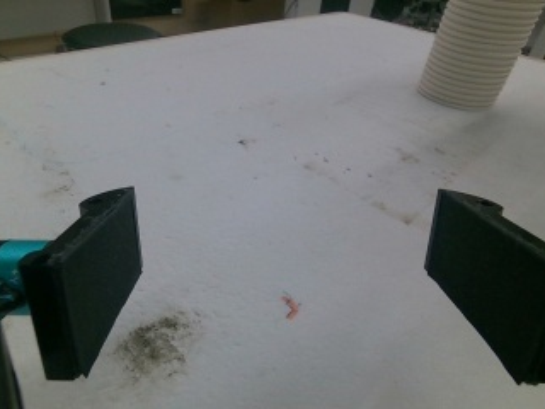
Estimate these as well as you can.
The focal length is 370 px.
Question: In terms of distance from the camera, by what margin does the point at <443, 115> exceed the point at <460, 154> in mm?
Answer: About 60 millimetres further away.

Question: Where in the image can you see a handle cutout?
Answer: I don't see the handle cutout anywhere in the frame.

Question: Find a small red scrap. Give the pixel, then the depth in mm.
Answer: <292, 307>, 153 millimetres

